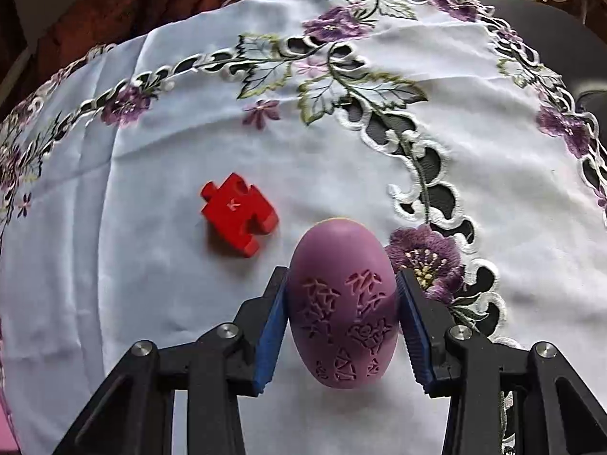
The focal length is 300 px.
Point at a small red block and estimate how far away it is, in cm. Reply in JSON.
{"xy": [236, 209], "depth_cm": 15.1}
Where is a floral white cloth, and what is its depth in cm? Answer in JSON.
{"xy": [381, 101], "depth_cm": 20.1}
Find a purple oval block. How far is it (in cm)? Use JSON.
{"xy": [340, 287], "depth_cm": 9.8}
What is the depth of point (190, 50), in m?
0.23
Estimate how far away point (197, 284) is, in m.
0.14
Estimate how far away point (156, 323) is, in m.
0.13
